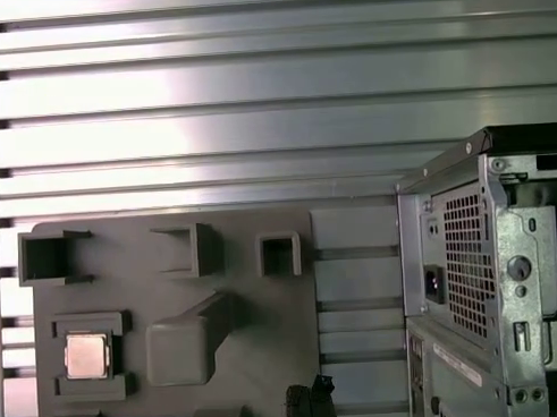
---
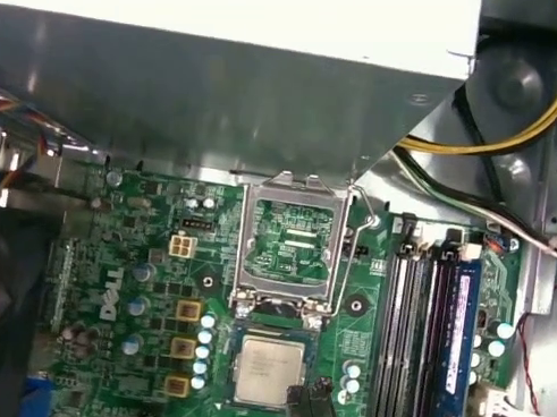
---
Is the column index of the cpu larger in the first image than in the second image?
no
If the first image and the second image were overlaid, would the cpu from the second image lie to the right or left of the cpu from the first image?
right
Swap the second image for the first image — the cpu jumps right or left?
left
